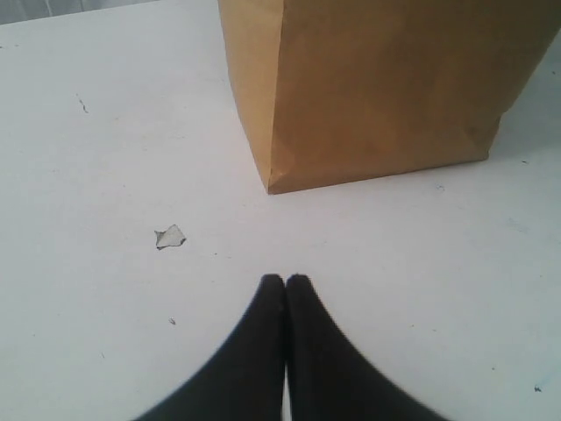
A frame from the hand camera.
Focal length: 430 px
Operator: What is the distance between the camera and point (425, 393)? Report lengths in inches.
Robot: 8.9 inches.
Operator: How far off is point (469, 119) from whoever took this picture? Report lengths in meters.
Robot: 0.344 meters.
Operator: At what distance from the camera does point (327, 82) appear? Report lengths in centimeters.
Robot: 28.8 centimeters.
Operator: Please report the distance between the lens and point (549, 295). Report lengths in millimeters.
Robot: 276 millimeters.
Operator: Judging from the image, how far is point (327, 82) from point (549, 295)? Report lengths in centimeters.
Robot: 19.6 centimeters.
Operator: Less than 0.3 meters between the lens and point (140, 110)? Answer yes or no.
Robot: No.
